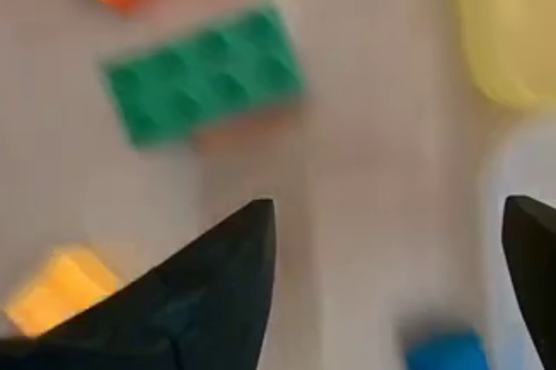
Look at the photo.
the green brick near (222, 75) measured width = 3.0 cm.
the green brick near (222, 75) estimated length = 6.3 cm.
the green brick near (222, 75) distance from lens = 18.6 cm.
